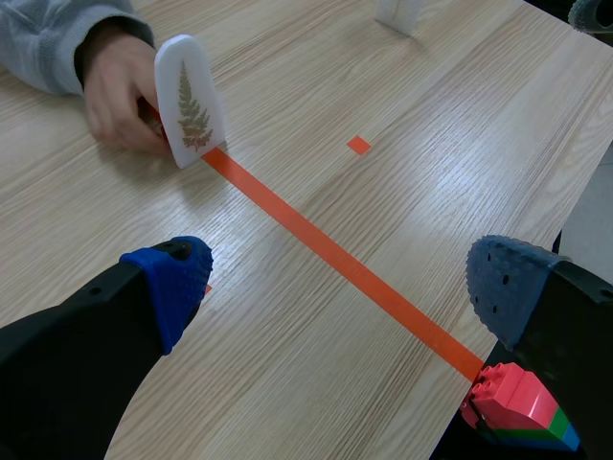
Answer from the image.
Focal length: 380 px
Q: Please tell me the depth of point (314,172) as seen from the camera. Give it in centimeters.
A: Close to 36.7 cm.
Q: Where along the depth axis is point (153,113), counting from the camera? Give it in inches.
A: Approximately 14.8 in.
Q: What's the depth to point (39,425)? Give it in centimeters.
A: Estimated at 6.2 cm.
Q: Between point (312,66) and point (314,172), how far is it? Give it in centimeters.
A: Approximately 15.4 cm.
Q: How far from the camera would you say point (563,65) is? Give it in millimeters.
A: It's 498 mm away.
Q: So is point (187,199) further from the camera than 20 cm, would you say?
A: Yep
